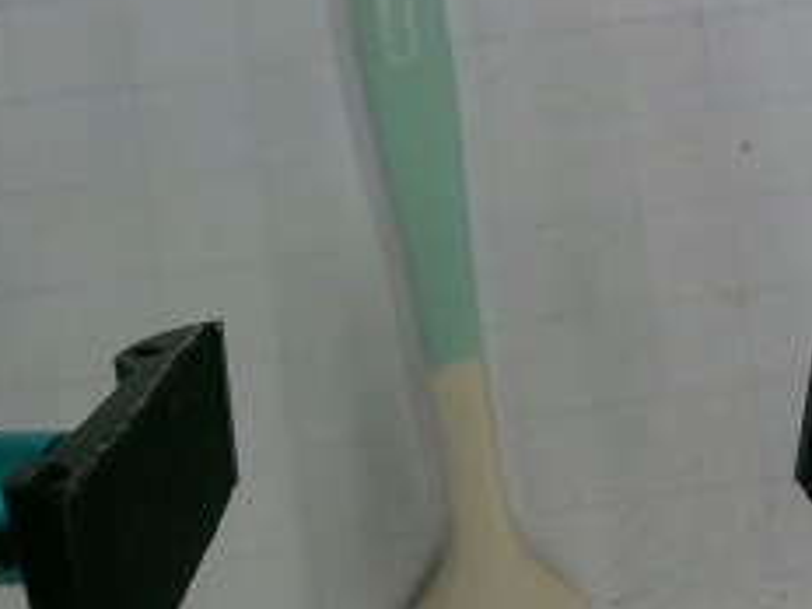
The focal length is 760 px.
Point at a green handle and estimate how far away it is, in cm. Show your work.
Location: (404, 47)
Edge pixels: (380, 144), (460, 131)
Size in pixels = sqrt((460 - 380)**2 + (144 - 131)**2) = 81 px
Real size ~ 1.7 cm
Depth = focal length * real size / size in pixels = 760 * 1.7 / 81 = 16.0 cm
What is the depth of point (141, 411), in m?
0.076
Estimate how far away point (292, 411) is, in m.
0.155
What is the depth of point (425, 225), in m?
0.156
